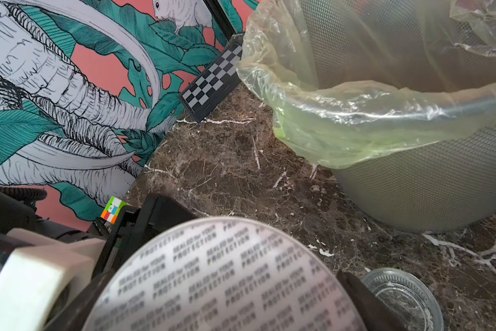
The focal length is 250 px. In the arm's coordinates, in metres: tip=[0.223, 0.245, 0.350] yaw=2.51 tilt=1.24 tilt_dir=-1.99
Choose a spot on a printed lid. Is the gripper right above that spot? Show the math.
Printed lid: pixel (227, 290)
Going straight down, the gripper lands at: (222, 284)
Offset right in the picture: about 0.014 m
Offset up in the picture: about -0.007 m
Picture right, in the arm's axes = (cos(yaw), sin(yaw)) = (cos(2.51), sin(2.51)) = (-0.807, 0.590)
Picture up, in the arm's axes = (-sin(yaw), cos(yaw)) = (-0.590, -0.807)
Move = offset right * picture right + offset up * picture up = 0.014 * (-0.807, 0.590) + (-0.007) * (-0.590, -0.807) = (-0.007, 0.014) m
Goal = tip + move = (0.223, 0.245) + (-0.007, 0.014) = (0.216, 0.259) m
Length of the move = sqrt((-0.007)^2 + 0.014^2) = 0.016 m
Lined up (within 0.02 m)? 0.016 < 0.02, so yes
